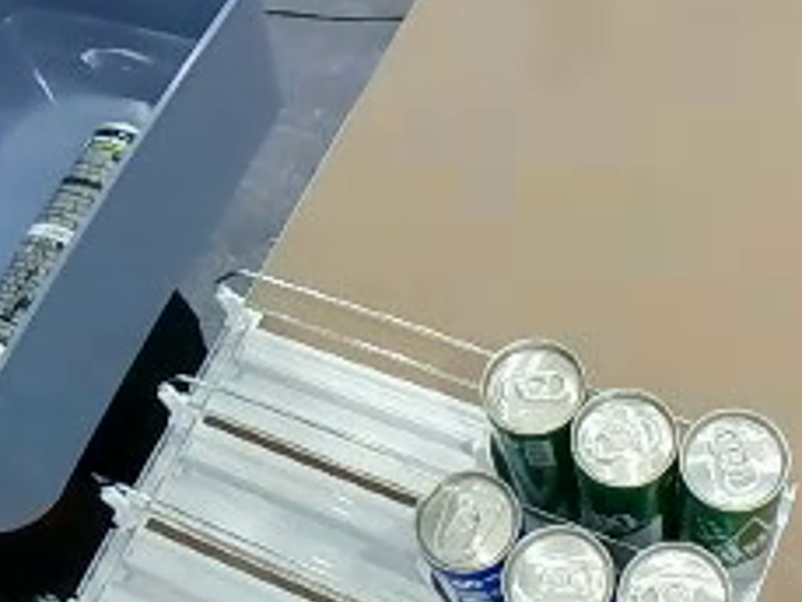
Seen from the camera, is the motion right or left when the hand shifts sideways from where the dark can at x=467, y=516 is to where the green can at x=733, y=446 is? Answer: right
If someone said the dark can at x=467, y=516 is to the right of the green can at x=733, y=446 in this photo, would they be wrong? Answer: yes
